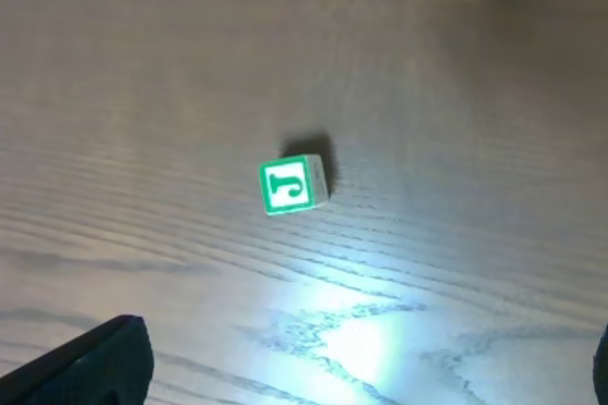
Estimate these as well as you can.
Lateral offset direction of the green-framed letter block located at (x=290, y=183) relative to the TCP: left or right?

To line up with the green-framed letter block located at (x=290, y=183), the gripper must shift left.

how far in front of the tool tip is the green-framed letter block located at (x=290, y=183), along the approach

The fingertips would come level with the green-framed letter block located at (x=290, y=183) after a forward move of 16.7 centimetres.

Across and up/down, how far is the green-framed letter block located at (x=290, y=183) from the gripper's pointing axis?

To center the green-framed letter block located at (x=290, y=183) on the tool axis, the gripper moves 4.2 centimetres to the left and 5.1 centimetres down.

